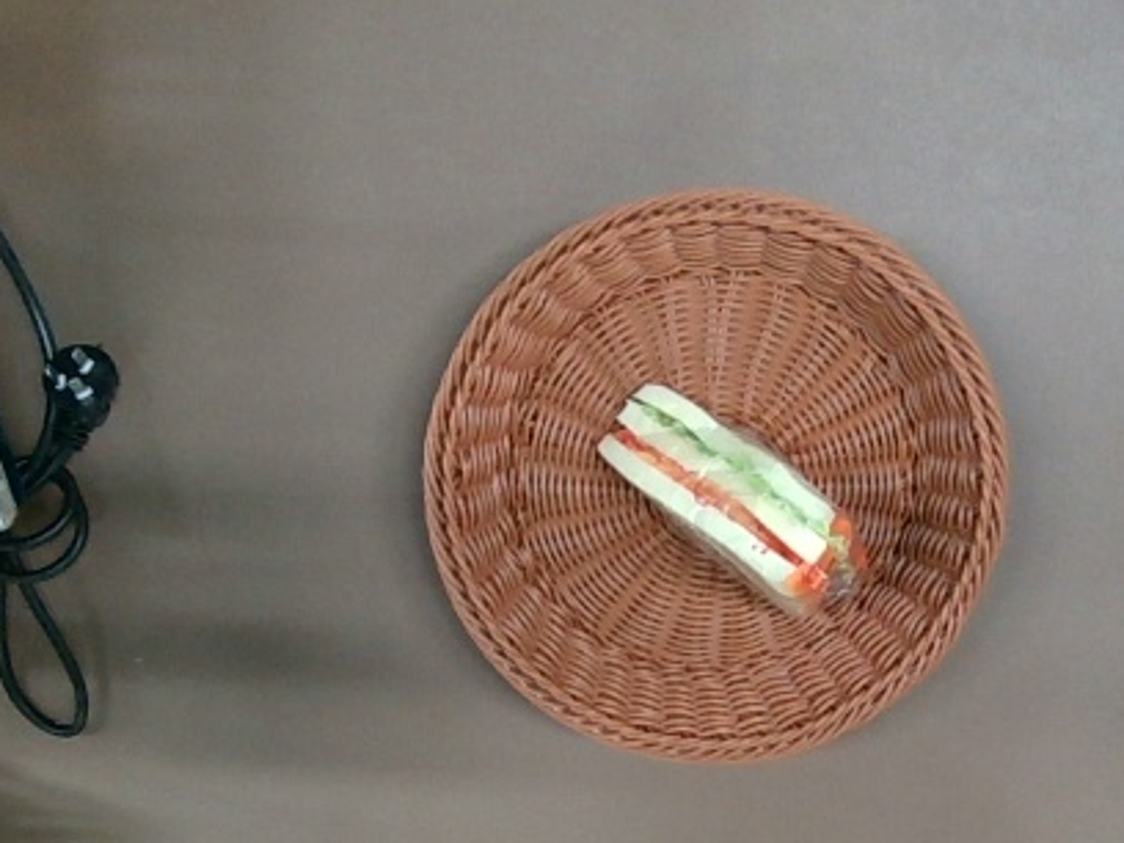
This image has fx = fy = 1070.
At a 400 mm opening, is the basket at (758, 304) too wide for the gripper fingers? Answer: no
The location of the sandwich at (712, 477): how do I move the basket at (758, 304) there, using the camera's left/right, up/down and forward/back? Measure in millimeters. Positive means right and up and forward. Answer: (-28, -93, -47)
